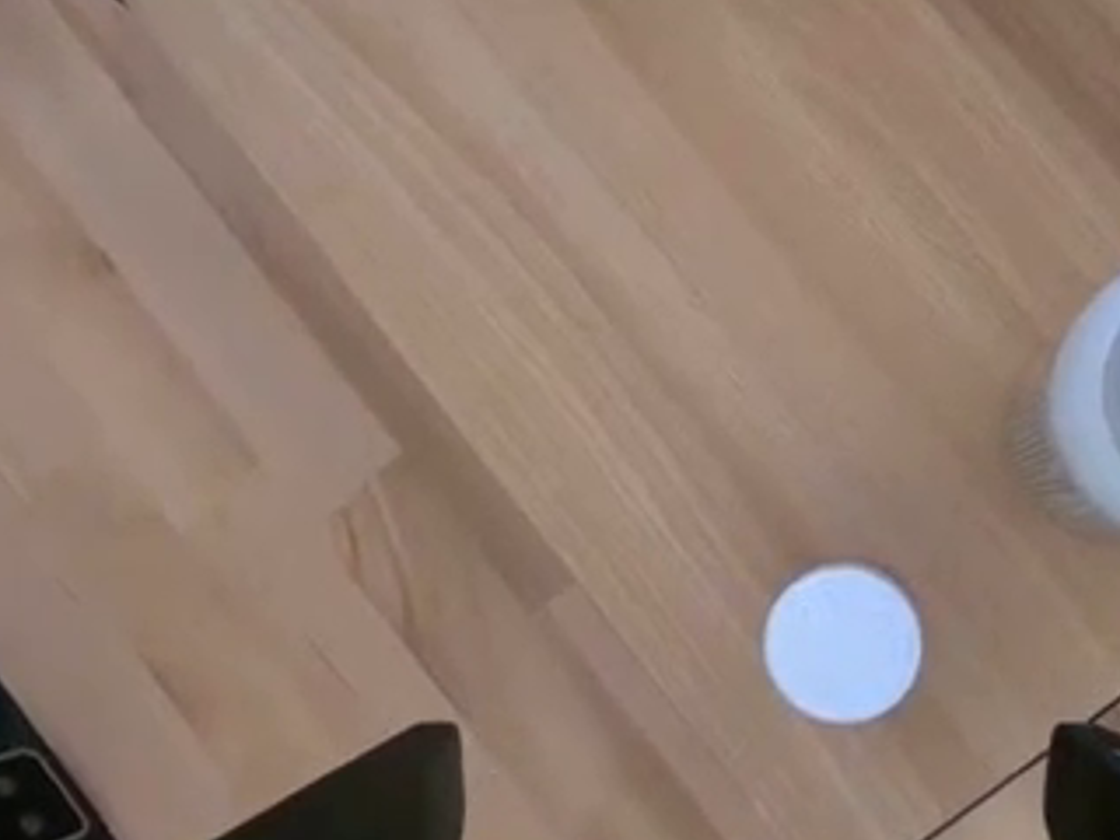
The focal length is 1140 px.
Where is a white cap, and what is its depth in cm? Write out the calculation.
Location: (845, 645)
Edges: (841, 565), (841, 722)
Size in pixels = 722 - 565 = 157 px
Actual size ≈ 3.8 cm
Distance from the camera = focal length · actual size / size in pixels = 1140 · 3.8 / 157 = 27.6 cm
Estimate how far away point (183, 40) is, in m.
0.388
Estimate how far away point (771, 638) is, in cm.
27.8
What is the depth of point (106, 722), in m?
0.456
